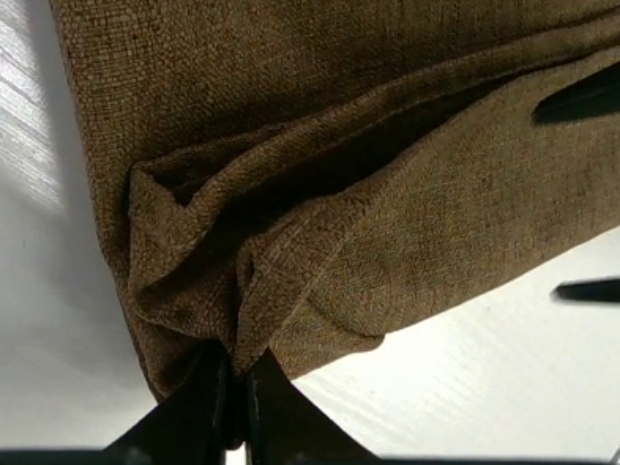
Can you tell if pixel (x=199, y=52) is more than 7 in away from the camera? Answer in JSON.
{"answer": false}
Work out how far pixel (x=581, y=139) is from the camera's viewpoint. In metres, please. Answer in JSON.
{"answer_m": 0.211}
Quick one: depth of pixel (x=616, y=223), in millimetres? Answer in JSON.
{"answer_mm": 234}
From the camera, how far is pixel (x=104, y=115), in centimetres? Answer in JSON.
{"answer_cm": 12.4}
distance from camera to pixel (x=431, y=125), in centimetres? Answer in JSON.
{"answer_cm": 16.9}
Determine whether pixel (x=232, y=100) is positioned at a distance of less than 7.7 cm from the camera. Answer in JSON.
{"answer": false}
